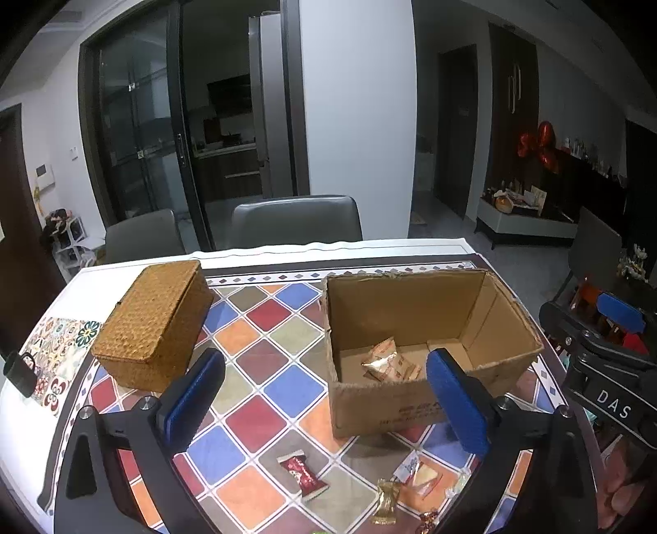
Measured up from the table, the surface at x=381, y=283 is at 0.139 meters.
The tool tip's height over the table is 0.223 meters.
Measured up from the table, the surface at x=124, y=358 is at 0.091 meters.
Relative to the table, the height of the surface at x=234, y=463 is 0.000 meters.
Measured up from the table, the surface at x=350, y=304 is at 0.109 meters.
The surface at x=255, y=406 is 0.000 meters above the table.
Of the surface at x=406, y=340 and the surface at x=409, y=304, the surface at x=406, y=340 is lower.
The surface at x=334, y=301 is 0.116 meters above the table.
